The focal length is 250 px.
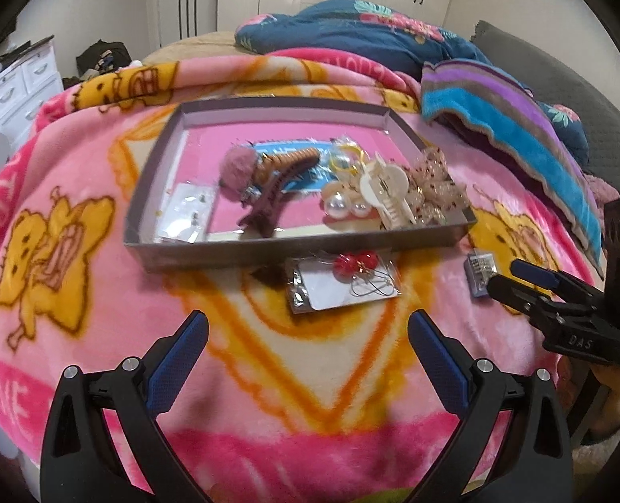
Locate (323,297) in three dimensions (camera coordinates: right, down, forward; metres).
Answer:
(0.009, 0.031, 0.162)

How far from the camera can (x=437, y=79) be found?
289mm

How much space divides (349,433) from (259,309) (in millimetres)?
104

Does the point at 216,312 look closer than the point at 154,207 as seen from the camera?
Yes

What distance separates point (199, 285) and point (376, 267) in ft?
0.437

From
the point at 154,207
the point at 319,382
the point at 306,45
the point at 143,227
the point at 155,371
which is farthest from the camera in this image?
the point at 306,45

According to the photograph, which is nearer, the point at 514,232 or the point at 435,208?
the point at 435,208

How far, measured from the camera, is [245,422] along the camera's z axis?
0.384 ft

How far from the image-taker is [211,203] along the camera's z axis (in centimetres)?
20.1

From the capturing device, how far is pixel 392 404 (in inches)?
5.33

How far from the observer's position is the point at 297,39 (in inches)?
17.65

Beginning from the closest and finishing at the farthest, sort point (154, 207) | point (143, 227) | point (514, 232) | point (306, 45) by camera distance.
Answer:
point (143, 227)
point (154, 207)
point (514, 232)
point (306, 45)

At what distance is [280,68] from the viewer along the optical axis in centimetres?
34.5

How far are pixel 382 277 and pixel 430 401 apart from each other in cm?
10.4

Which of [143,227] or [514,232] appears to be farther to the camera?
[514,232]

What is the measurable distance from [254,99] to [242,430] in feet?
1.138

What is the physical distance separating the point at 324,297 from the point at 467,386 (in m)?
0.112

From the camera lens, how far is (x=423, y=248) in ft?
0.710

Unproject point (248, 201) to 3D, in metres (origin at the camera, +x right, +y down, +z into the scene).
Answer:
(-0.055, -0.045, 0.211)

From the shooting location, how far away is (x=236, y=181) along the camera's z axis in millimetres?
201

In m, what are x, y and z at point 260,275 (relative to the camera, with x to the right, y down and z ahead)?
(-0.036, 0.017, 0.178)

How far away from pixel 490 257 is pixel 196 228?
0.272 m

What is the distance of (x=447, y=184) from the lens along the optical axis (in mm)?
211
